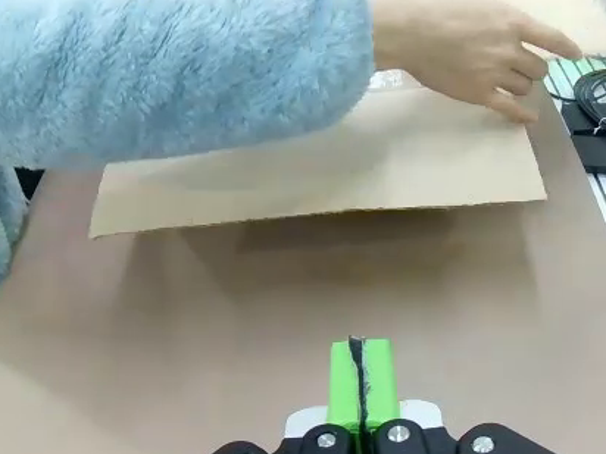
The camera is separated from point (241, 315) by 42.6 cm.
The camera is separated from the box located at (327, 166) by 40.0 cm.
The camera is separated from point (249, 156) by 42.1 cm.
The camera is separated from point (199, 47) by 28.8 cm.
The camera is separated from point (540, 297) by 38.8 cm.
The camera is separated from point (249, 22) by 29.1 cm.
